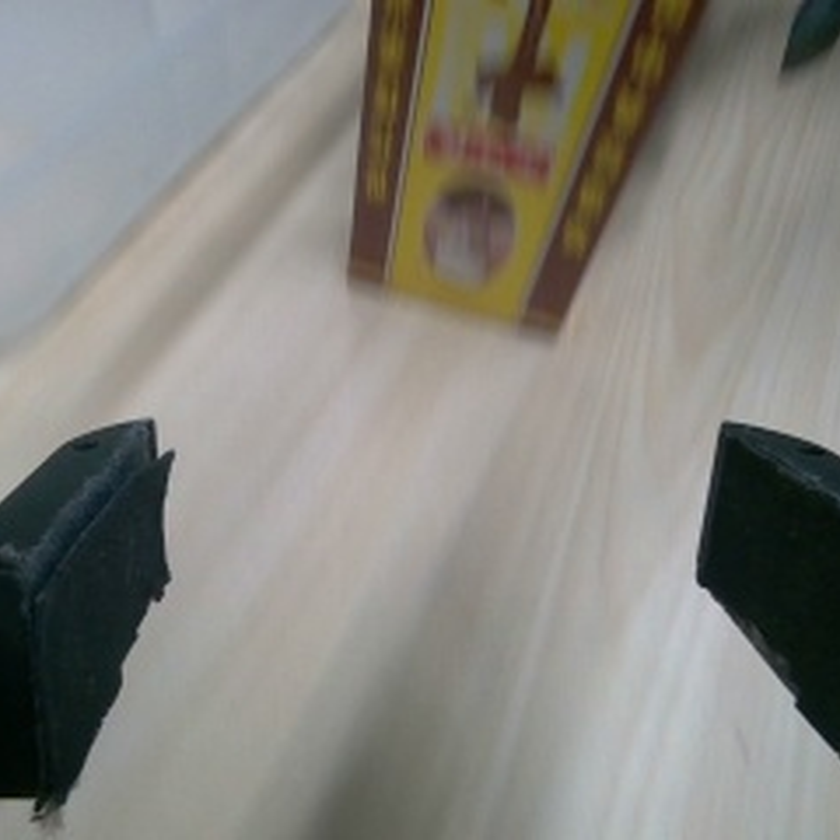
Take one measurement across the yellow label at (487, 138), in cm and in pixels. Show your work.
Real span ≈ 3.7 cm
Edge pixels: (414, 120), (577, 161)
Span in pixels = √((577 - 414)² + (161 - 120)²) = 168 px
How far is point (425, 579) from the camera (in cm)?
16.5
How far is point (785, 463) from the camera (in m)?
0.073
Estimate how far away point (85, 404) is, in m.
0.181
